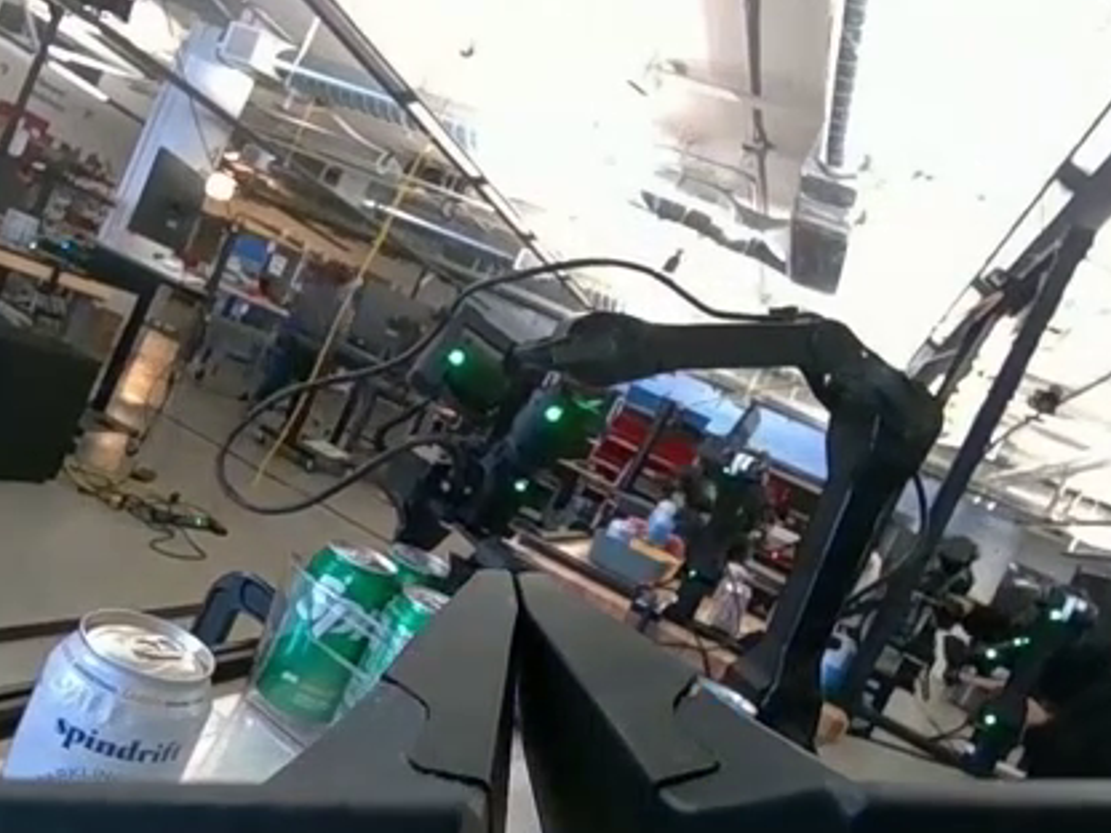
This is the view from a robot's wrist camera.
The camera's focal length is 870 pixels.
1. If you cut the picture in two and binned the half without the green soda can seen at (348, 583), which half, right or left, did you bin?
right
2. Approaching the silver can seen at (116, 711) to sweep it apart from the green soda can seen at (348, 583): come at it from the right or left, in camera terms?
right
